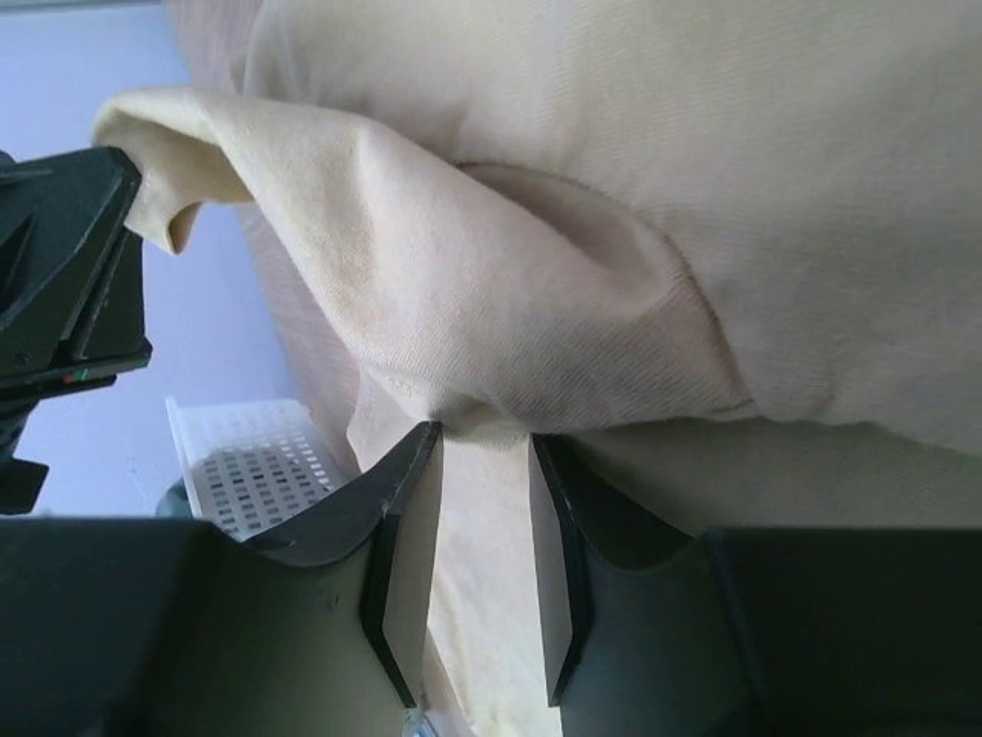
[request] How far apart are the fingertips and the cloth @ x=663, y=231? I need it in cm. Tell me briefly.
[reply] 7.7 cm from the fingertips.
